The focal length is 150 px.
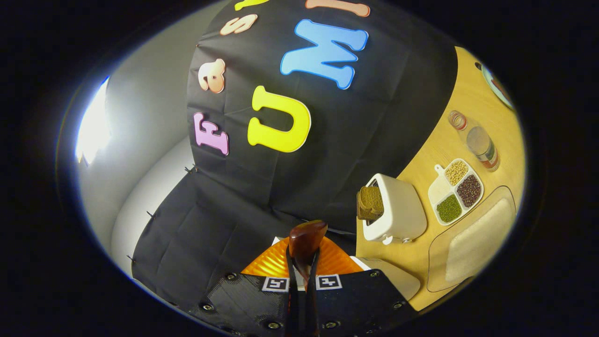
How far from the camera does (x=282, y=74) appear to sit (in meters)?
0.52

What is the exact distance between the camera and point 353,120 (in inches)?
21.90

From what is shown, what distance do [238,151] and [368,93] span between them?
74.2 centimetres

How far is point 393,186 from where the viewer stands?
39.5 cm

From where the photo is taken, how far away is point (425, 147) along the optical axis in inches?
16.73

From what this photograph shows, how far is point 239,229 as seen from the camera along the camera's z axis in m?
1.02

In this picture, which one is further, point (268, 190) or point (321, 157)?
point (268, 190)

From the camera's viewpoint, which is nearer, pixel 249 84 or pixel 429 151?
pixel 429 151

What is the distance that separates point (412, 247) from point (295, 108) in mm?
742

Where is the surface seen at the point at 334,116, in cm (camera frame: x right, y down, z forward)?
(13.4, -25.4, 57.4)

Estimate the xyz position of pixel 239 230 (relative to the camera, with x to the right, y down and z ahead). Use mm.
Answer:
(-474, 517, 1021)

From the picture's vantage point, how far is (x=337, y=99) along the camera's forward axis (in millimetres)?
525

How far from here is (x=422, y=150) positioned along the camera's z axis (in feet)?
1.45

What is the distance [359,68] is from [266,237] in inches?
48.69

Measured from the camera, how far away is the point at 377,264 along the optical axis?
30.9 centimetres

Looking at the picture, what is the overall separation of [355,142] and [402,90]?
333mm

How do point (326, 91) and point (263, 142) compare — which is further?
point (263, 142)

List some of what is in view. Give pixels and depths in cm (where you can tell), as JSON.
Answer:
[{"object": "plate", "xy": [498, 86]}, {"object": "bottle", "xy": [479, 142]}, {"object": "spoon", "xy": [306, 238], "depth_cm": 9.4}, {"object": "white toaster", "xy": [395, 213], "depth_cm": 31.0}, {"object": "cooker", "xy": [388, 276]}]
